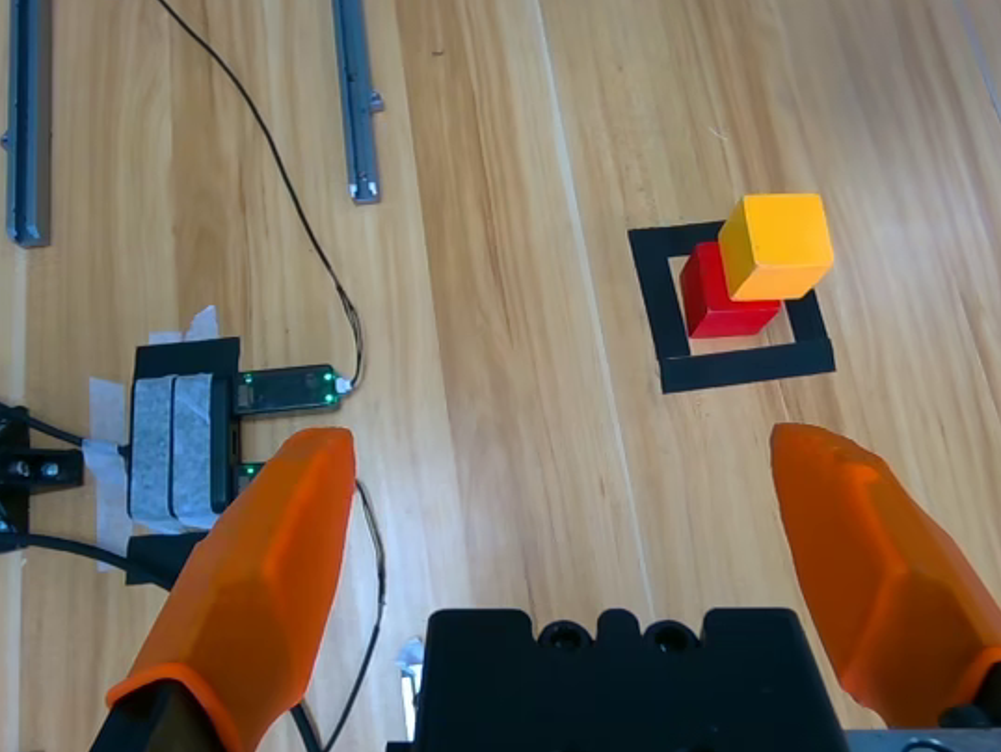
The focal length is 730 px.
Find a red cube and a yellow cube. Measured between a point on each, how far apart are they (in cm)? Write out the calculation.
Red cube: at (711, 315), depth ≈ 38.6 cm
Yellow cube: at (778, 246), depth ≈ 34.3 cm
Offset across the image ≈ 3.5 cm
Depth offset = 38.6 - 34.3 = 4.3 cm
Total distance = √(offset across the image² + depth offset²) = √(3.5² + 4.3²) = 5.5 cm
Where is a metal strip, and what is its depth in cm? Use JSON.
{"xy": [28, 125], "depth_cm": 41.8}
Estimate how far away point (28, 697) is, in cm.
35.2
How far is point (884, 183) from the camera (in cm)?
44.9
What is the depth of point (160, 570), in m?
0.367
